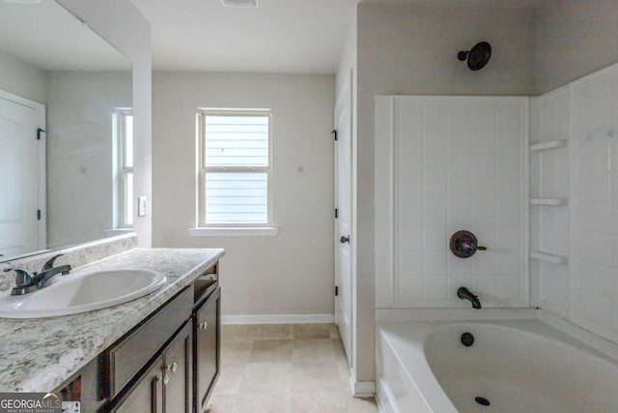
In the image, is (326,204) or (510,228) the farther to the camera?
(326,204)

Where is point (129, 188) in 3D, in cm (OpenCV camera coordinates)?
(-107, -11, 168)

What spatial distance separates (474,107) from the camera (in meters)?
1.76

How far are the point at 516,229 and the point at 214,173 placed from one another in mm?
2489

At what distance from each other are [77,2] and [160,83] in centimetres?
137

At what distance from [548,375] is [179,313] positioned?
1.88 metres

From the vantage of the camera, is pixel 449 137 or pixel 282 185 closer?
pixel 449 137

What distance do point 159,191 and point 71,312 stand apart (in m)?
2.04

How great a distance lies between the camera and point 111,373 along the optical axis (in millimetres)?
738

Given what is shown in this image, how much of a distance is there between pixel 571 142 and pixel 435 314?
4.07ft

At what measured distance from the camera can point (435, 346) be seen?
5.29 ft

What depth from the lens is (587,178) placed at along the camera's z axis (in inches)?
57.8

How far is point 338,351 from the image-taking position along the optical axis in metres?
2.24

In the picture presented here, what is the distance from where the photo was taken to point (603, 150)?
1.39 metres

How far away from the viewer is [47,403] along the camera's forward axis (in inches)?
22.7

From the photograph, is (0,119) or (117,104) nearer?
(0,119)

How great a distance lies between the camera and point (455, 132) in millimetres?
1764

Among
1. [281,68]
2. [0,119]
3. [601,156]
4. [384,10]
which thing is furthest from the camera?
[281,68]

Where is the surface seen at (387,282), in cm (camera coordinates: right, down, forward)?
(49, 48, 175)

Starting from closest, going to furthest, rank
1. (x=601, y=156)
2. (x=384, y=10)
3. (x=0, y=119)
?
(x=0, y=119)
(x=601, y=156)
(x=384, y=10)

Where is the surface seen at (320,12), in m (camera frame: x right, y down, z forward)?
(0.07, -1.25, 1.81)

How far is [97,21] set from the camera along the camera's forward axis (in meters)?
1.44

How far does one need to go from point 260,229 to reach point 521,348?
2080mm
